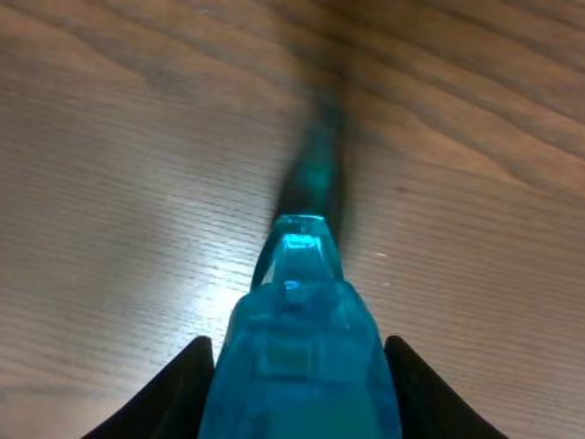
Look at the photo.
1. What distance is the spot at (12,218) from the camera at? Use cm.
19.7 cm
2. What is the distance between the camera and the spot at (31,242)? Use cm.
20.2 cm
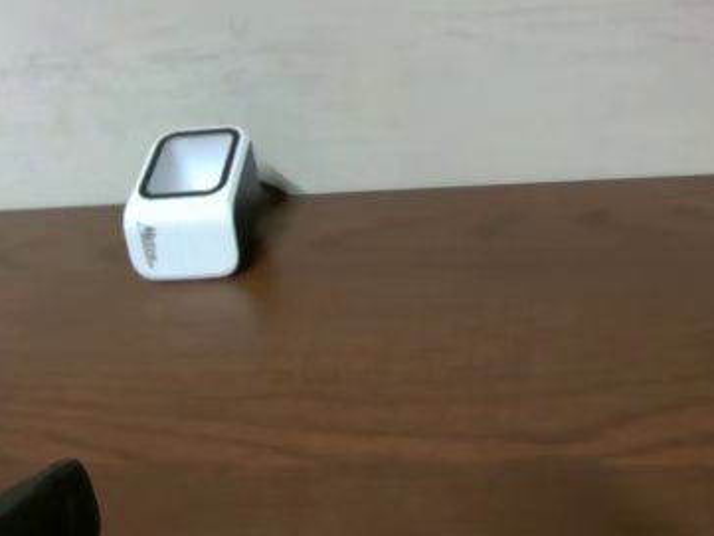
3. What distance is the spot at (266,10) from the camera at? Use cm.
54.9 cm
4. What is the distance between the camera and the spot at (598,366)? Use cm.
36.2 cm
